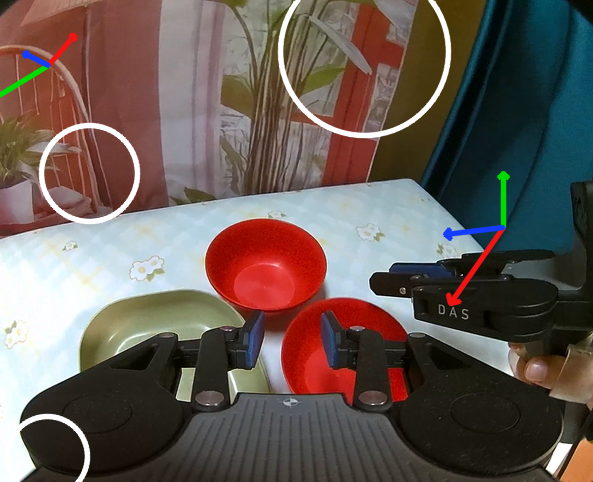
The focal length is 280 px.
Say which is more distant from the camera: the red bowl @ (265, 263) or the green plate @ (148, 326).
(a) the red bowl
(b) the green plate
a
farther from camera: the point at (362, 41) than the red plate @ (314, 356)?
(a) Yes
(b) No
a
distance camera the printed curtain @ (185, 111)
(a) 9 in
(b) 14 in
b
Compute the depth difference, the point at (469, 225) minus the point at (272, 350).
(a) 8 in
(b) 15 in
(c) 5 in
a
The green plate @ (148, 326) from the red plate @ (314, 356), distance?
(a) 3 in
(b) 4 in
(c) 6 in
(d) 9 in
c
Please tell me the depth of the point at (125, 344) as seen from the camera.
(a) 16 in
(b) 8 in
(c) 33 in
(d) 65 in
b
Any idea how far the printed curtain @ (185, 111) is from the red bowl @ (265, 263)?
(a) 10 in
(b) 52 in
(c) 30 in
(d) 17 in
a
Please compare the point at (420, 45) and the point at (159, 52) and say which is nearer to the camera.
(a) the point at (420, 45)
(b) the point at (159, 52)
b
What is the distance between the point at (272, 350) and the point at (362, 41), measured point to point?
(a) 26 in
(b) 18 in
b
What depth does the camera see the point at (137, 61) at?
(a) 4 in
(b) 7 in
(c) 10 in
c
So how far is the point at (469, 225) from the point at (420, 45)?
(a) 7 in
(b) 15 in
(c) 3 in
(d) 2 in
b
